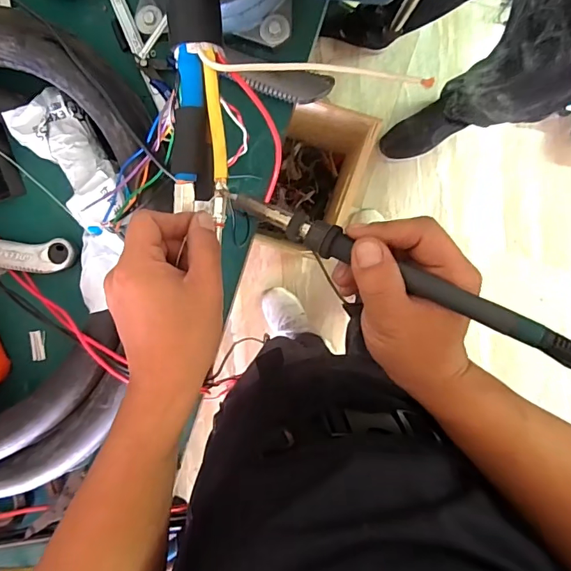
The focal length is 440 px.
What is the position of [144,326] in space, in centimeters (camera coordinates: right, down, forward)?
(-8.7, 2.4, 26.3)

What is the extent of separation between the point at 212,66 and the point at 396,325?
21.6 centimetres

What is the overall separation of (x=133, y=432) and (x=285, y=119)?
1.099 feet

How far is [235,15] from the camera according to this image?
0.406m

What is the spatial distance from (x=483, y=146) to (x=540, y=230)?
287 mm

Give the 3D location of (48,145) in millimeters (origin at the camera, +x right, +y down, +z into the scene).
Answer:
(-244, -145, 415)

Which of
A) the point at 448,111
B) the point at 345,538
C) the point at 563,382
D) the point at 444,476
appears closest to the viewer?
the point at 345,538

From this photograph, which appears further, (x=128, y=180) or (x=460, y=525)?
(x=128, y=180)

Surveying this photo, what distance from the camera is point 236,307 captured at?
1356 mm

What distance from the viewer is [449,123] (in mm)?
1242

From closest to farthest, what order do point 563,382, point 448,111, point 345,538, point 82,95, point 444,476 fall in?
point 345,538 → point 444,476 → point 82,95 → point 448,111 → point 563,382

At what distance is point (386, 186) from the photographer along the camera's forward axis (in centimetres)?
129.0

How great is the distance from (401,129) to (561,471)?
1201mm

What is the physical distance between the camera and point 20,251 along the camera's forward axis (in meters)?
0.453

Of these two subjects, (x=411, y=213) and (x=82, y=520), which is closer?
(x=82, y=520)

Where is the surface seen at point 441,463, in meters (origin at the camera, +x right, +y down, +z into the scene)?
(0.097, 0.112, 0.319)

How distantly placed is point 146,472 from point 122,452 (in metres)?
0.019

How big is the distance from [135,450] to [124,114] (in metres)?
0.278

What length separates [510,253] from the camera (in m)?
1.347

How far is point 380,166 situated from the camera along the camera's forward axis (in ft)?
4.199

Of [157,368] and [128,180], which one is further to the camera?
[128,180]

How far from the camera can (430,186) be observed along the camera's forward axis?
1.311 meters

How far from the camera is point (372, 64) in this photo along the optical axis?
4.112ft
